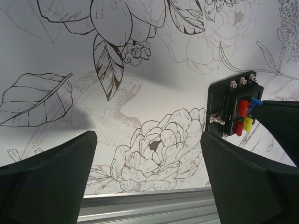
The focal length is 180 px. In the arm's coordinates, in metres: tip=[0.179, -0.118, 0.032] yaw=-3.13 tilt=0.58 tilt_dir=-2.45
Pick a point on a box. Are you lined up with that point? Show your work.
Box: at (223, 100)
Going straight down, the gripper lands at: (129, 117)
Error right in the picture ≈ 0.115 m
Error up in the picture ≈ -0.004 m
Picture right, in the arm's axes = (cos(yaw), sin(yaw)) = (cos(-3.13), sin(-3.13)) = (-1.000, -0.012)
Picture up, in the arm's axes = (-sin(yaw), cos(yaw)) = (0.012, -1.000)
Move = error right * picture right + error up * picture up = 0.115 * (-1.000, -0.012) + (-0.004) * (0.012, -1.000) = (-0.115, 0.003) m
Target = tip + move = (0.179, -0.118) + (-0.115, 0.003) = (0.064, -0.115) m
Length of the move = sqrt((-0.115)^2 + 0.003^2) = 0.115 m
Lined up (within 0.02 m)? 0.115 >= 0.02, so no
